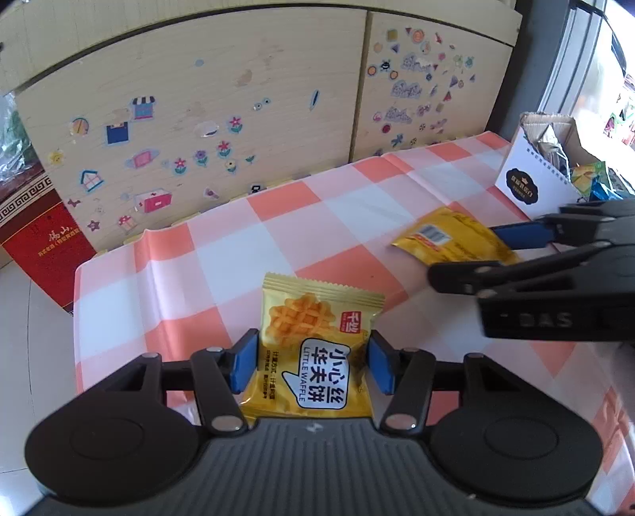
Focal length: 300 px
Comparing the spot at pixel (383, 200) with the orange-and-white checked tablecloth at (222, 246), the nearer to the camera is the orange-and-white checked tablecloth at (222, 246).
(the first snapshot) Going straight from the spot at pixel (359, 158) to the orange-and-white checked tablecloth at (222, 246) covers 175 millimeters.
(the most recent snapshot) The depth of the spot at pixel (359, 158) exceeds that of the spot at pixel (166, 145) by 113 millimeters.
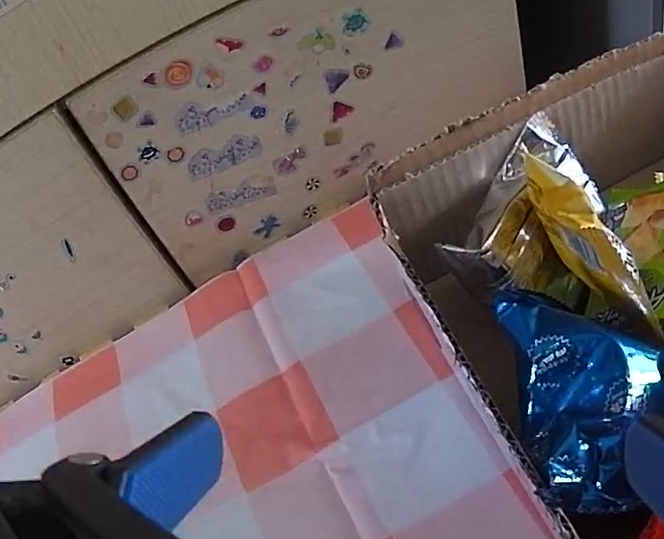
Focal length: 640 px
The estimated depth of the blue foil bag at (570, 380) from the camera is 206 millimeters.
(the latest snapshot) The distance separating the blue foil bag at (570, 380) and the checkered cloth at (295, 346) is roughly 173 millimeters.
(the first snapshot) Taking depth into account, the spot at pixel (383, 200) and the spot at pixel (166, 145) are 180 millimeters apart.
